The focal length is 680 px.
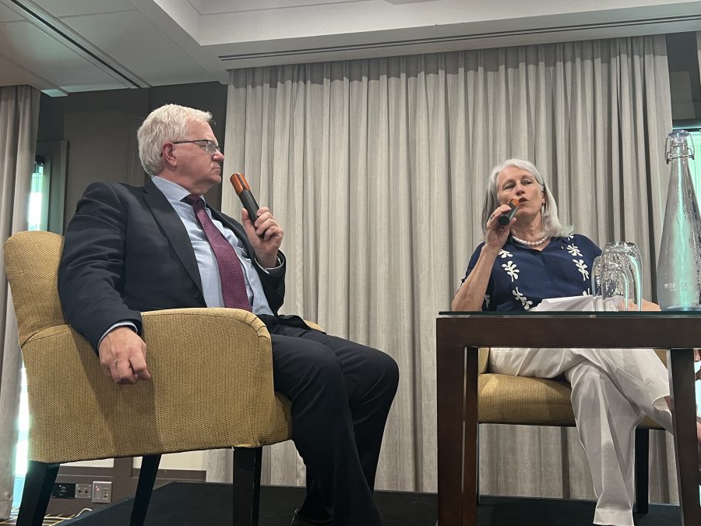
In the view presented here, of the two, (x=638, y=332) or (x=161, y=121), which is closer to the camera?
(x=638, y=332)

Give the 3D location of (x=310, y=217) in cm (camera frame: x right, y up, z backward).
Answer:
(-19, 22, -325)

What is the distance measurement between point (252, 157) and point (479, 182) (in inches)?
43.8

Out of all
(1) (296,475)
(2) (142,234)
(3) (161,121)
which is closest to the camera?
(2) (142,234)

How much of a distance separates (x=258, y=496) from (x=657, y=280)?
3.15 ft

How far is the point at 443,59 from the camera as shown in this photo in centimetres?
323

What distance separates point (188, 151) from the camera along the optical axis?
2002mm

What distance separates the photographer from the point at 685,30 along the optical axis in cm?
296

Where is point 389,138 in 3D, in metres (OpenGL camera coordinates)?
(0.18, 0.59, -3.24)

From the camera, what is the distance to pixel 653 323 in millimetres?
1258

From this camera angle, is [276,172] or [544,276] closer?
[544,276]

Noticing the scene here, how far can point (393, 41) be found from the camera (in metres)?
3.11

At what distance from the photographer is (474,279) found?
82.3 inches

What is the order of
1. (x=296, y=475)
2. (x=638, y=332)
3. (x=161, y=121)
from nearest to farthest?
(x=638, y=332) → (x=161, y=121) → (x=296, y=475)

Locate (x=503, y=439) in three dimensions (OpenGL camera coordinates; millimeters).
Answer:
(661, -760, -2934)

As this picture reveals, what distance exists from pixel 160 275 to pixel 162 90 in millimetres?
2195

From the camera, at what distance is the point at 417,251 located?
123 inches

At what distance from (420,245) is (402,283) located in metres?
0.19

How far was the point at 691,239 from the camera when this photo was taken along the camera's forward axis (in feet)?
4.51

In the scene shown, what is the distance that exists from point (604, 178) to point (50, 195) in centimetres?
276

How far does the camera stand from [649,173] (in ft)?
9.78

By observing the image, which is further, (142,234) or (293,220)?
(293,220)

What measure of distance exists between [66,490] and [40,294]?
86.4 inches
